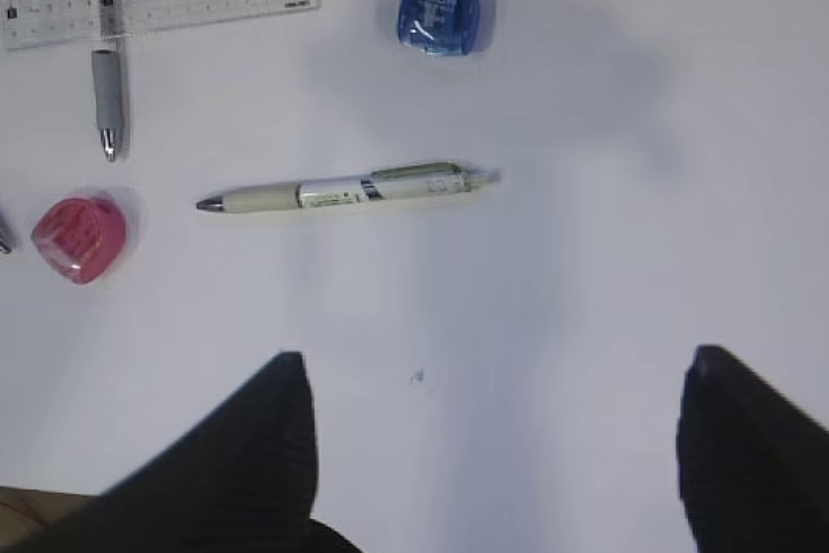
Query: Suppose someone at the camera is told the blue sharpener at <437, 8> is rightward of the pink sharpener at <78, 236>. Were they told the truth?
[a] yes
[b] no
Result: [a]
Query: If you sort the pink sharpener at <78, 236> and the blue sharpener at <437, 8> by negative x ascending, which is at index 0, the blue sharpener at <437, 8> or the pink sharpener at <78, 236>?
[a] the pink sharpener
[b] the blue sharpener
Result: [b]
